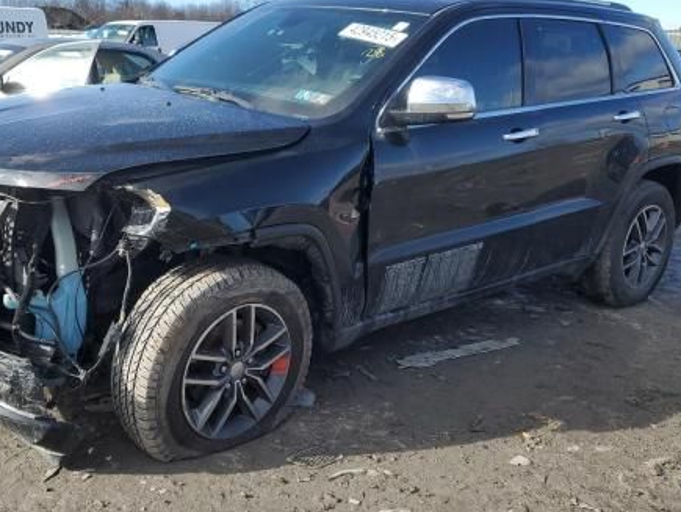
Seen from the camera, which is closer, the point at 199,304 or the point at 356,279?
the point at 199,304

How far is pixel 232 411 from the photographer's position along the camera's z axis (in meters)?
3.29

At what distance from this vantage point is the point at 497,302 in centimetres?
536

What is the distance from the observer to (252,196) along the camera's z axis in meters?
2.99

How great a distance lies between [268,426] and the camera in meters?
3.37

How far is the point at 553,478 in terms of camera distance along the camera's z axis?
3.32m

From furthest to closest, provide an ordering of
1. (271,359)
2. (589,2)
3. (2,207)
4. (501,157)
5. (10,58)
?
(10,58) → (589,2) → (501,157) → (271,359) → (2,207)

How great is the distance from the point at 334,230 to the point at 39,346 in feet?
4.10

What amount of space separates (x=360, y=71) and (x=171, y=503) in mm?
2014

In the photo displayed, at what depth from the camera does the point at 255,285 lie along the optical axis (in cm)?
308

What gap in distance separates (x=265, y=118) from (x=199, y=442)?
135 centimetres

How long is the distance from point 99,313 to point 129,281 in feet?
0.97

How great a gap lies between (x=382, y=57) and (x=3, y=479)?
7.85ft

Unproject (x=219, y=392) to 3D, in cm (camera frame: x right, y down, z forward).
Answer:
(-48, 54, 316)

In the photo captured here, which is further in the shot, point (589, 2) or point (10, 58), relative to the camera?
point (10, 58)

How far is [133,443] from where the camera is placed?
3197mm

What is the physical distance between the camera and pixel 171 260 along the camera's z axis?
125 inches

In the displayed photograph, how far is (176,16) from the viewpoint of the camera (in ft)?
239

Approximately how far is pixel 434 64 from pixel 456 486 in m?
1.88

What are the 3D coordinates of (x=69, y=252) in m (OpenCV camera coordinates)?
(-0.99, -0.01, 2.84)

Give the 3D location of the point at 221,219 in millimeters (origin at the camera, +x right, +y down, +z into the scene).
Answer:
(-440, -133, 2900)

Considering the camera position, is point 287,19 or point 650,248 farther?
point 650,248

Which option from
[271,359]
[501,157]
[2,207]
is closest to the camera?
[2,207]
